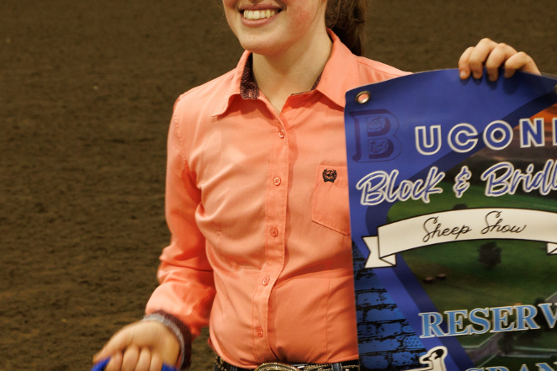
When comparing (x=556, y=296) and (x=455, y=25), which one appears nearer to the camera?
(x=556, y=296)

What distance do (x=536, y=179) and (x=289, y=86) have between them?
1.59 feet

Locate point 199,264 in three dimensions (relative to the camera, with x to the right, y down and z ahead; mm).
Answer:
(-157, 158, 2288)

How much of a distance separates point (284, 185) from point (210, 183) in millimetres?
171

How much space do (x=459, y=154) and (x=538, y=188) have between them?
134 millimetres

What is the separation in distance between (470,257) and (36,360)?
10.6 feet

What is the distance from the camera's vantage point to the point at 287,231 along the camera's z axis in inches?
79.8

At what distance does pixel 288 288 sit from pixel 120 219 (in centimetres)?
474

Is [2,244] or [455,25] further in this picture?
[455,25]

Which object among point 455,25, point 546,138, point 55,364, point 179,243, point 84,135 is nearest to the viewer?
point 546,138

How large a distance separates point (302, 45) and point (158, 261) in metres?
4.10

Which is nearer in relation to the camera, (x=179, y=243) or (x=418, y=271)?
(x=418, y=271)

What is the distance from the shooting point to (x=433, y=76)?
1.87 metres

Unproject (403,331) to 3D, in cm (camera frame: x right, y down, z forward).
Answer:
(20, 24, 187)

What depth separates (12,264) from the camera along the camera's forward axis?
5923mm

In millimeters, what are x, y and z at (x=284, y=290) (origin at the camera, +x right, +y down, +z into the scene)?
(11, 183, 2004)

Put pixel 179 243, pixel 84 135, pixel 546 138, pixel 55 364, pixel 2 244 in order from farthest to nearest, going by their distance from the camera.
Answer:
pixel 84 135 → pixel 2 244 → pixel 55 364 → pixel 179 243 → pixel 546 138

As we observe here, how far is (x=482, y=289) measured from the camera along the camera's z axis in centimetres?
186

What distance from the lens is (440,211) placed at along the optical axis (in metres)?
1.87

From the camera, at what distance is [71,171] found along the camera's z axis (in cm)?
765

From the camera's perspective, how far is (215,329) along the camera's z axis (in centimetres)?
213

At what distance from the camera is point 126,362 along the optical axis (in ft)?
6.94

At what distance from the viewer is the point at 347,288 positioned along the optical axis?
2.00m
